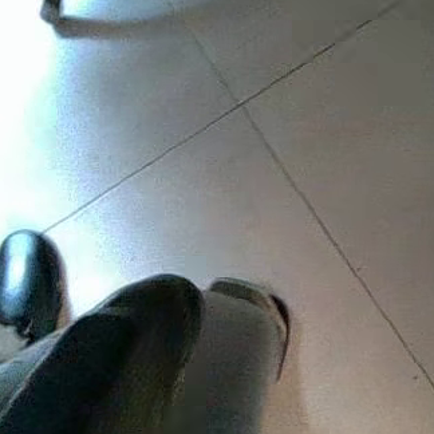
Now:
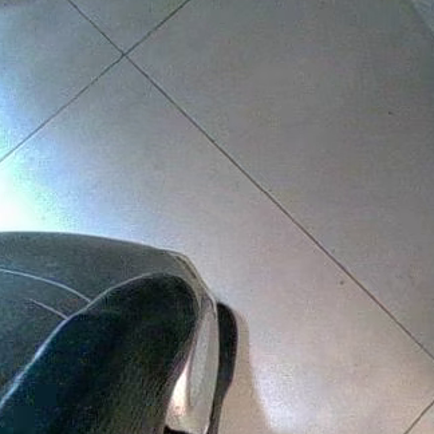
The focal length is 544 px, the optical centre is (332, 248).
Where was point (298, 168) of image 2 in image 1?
[392, 251]
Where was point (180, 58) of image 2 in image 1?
[293, 117]
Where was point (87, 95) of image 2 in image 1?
[195, 141]
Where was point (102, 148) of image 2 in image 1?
[200, 197]
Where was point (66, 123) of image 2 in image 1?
[170, 166]
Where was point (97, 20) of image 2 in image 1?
[218, 66]
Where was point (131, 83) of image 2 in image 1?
[241, 136]
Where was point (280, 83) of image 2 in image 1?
[390, 160]
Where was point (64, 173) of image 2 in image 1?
[159, 216]
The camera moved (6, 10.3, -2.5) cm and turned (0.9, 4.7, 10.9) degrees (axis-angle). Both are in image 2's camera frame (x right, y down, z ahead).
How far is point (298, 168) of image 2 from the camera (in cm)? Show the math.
Same point in image 1: (392, 251)
Lens distortion: small
With the camera's turn undone = (392, 251) rotated by (-0.9, -4.7, -10.9) degrees = (348, 252)
Shift in y = 252 - 168 = 84 px
Pixels from centre = 252 - 248 = 4 px
Depth = (focal length × move down - pixels from centre × move ahead) / shift = (544 × 10.3 - 4 × (-2.5)) / 84 = (5603.2 - (-10)) / 84 = 5613.2 / 84 = 66.8 cm
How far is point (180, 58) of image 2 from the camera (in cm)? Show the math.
Same point in image 1: (293, 117)
Lens distortion: small
With the camera's turn undone = (293, 117) rotated by (-0.9, -4.7, -10.9) degrees = (225, 139)
Shift in y = 139 - 58 = 81 px
Pixels from centre = 139 - 248 = -109 px
Depth = (focal length × move down - pixels from centre × move ahead) / shift = (544 × 10.3 - (-109) × (-2.5)) / 81 = (5603.2 - 272.5) / 81 = 5330.7 / 81 = 65.8 cm
